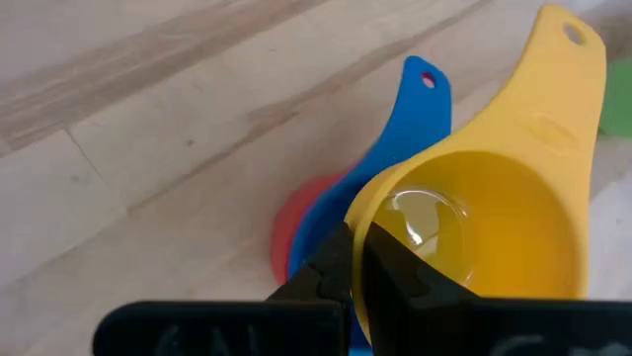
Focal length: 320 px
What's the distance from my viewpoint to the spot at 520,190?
Approx. 12.2 centimeters
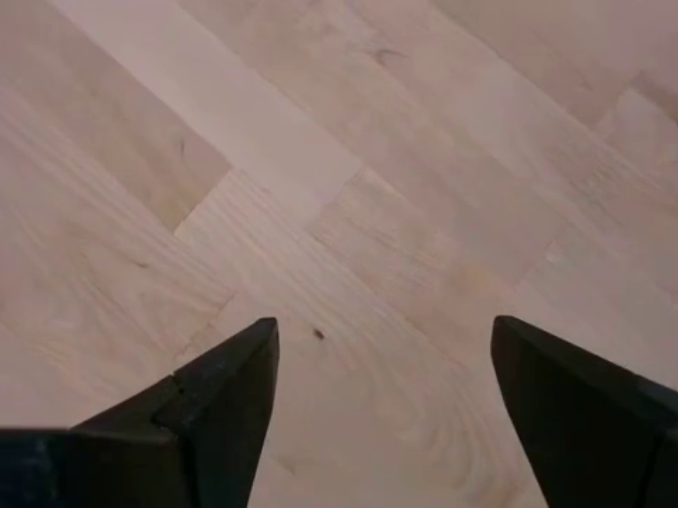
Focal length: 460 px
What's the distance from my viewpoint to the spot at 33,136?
Approx. 24.7 centimeters
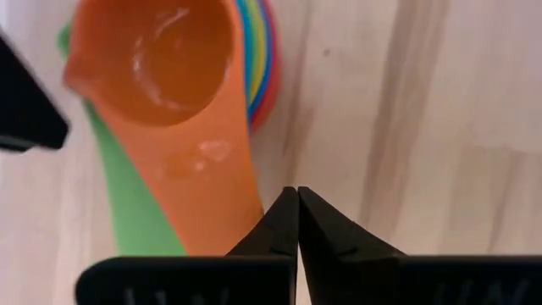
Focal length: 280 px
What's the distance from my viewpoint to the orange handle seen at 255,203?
Approx. 9.7 centimeters
